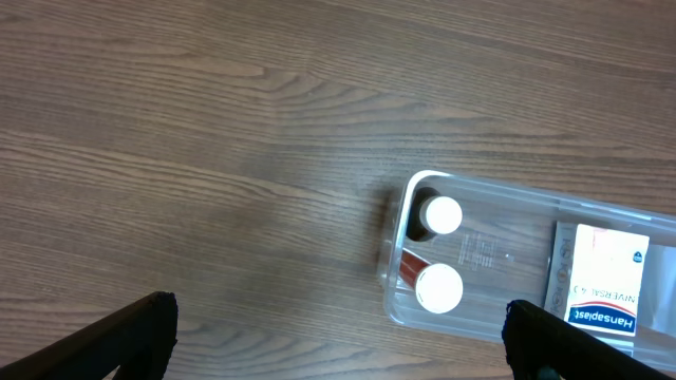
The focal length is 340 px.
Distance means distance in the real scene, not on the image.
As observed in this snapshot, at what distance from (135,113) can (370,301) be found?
1.063 ft

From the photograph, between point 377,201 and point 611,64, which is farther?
point 611,64

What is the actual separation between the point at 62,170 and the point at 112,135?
0.061 metres

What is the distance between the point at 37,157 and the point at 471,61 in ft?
1.594

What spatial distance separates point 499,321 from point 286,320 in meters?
0.239

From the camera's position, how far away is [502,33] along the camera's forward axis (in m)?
0.406

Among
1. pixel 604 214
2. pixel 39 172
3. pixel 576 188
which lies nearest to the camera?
pixel 604 214

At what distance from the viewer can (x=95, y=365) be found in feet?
0.213

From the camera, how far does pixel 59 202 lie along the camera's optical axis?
35.3 centimetres

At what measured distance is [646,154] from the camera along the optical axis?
41.5cm

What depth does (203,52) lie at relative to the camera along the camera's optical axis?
0.373 m

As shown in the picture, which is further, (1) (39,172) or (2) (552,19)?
(2) (552,19)

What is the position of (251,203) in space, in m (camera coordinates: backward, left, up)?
(-0.370, 0.094, -0.013)

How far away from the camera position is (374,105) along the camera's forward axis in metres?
0.387

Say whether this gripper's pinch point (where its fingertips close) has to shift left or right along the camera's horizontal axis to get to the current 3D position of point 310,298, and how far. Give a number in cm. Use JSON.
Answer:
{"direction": "left", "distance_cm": 3.1}

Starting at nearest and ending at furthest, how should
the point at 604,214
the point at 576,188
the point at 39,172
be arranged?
the point at 604,214
the point at 39,172
the point at 576,188

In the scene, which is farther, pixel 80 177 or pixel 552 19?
pixel 552 19

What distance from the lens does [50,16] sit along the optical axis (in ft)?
1.185

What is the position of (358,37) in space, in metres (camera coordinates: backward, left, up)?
(-0.390, -0.022, 0.175)

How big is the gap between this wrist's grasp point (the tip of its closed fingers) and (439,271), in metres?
0.164

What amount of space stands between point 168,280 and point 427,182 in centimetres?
28.2

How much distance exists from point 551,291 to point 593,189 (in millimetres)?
133

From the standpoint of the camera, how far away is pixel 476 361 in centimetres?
38.3

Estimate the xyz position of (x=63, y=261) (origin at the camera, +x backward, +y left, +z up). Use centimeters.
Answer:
(-35.0, 28.5, -7.3)

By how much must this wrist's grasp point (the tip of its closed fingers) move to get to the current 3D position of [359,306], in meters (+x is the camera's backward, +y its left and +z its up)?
(-0.280, -0.023, -0.093)

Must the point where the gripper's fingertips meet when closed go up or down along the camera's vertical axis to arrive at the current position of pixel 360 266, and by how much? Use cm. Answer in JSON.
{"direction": "down", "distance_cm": 4.9}

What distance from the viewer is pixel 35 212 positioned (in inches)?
13.79
